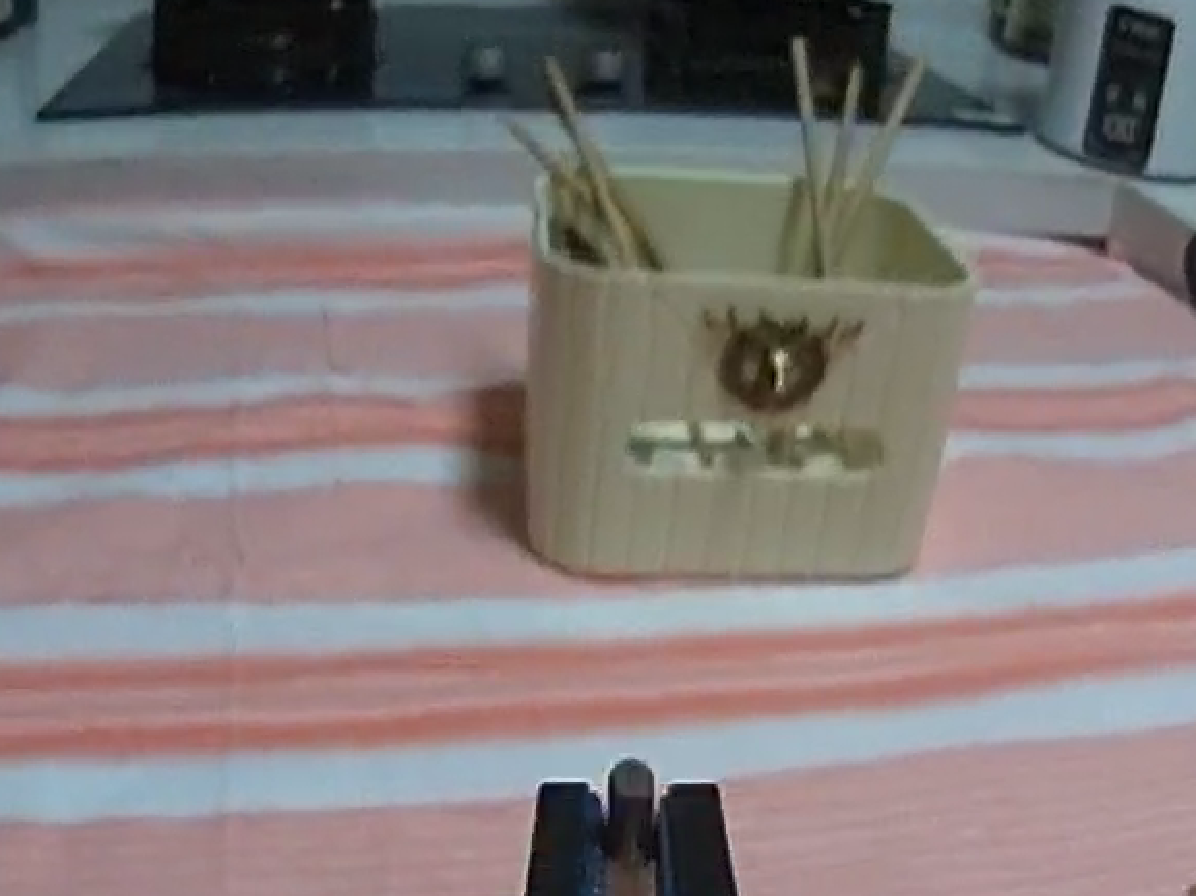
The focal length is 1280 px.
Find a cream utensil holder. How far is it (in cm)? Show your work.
Location: (725, 412)
Opposite edges: (528, 369), (954, 390)
Size in pixels = sqrt((954 - 528)^2 + (390 - 369)^2) = 427 px
True size: about 15.9 cm
Distance = focal length * true size / size in pixels = 1280 * 15.9 / 427 = 47.7 cm
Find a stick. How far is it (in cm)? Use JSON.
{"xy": [816, 207], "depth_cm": 54.5}
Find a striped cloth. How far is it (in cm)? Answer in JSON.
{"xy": [34, 750], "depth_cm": 38.2}
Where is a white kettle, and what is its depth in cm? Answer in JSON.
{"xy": [1149, 58], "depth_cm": 83.8}
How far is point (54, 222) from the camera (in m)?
0.734
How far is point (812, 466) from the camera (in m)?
0.478
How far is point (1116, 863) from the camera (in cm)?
37.4
